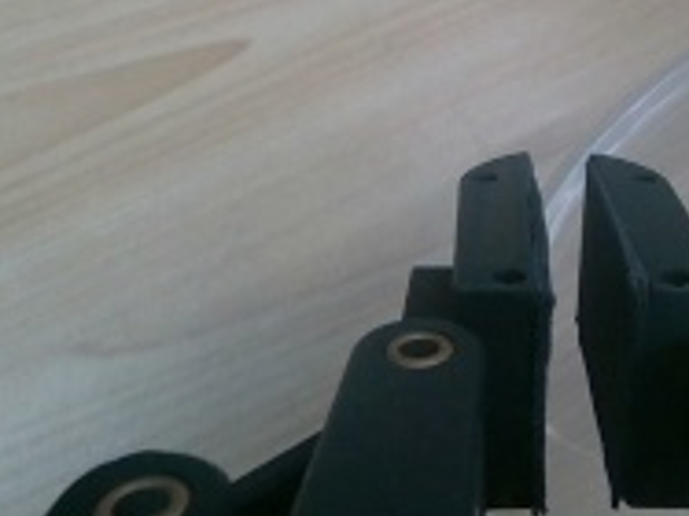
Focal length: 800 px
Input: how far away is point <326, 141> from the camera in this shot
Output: 17.2 cm.
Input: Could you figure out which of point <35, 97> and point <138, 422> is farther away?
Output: Point <35, 97>.
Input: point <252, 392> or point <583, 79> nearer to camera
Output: Point <252, 392>.
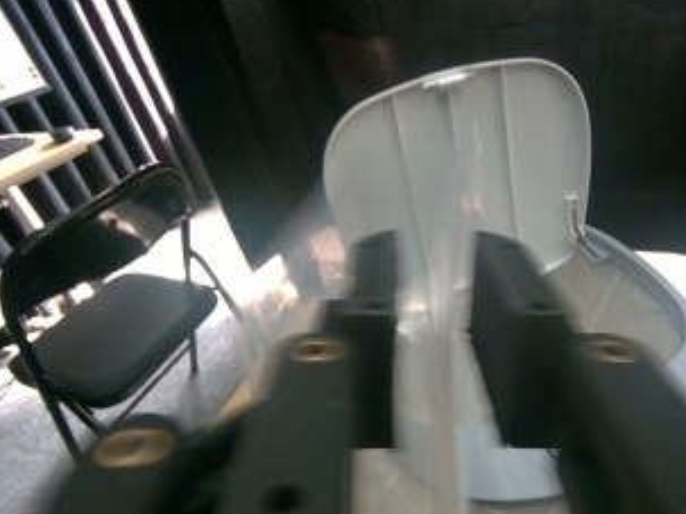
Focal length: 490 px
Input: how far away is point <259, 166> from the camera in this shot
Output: 152.1 cm.
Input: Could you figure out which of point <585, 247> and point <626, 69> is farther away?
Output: Point <626, 69>.
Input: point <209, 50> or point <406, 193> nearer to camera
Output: Point <406, 193>.
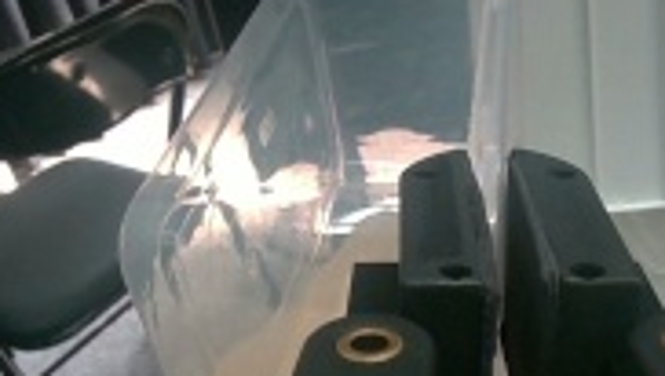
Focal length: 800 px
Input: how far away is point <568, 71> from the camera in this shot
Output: 33.4 cm.
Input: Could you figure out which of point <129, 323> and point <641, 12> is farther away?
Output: Point <129, 323>.
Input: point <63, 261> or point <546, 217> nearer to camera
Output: Point <546, 217>.
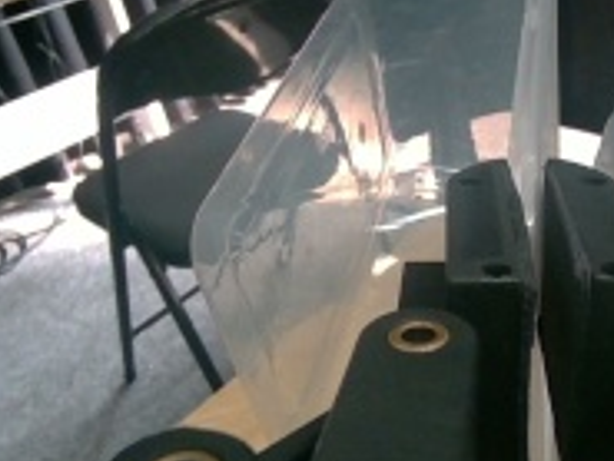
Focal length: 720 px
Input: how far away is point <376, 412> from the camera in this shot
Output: 6.2 cm.
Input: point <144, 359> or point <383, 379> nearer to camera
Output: Point <383, 379>.
